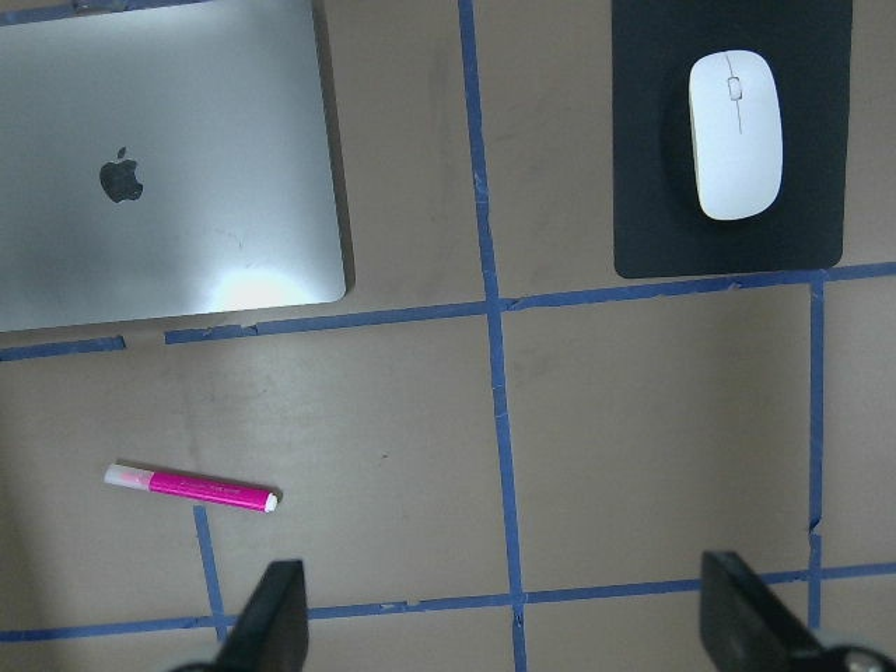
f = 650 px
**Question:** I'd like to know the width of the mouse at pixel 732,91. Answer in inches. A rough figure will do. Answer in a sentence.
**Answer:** The estimated width of the mouse at pixel 732,91 is 2 in.

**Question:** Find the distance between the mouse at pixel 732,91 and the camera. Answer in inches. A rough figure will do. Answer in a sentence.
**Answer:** In this image, the depth of the mouse at pixel 732,91 is roughly 17 in.

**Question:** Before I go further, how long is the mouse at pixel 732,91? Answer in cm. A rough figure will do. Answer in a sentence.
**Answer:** The span of the mouse at pixel 732,91 along its longest direction is 11 cm.

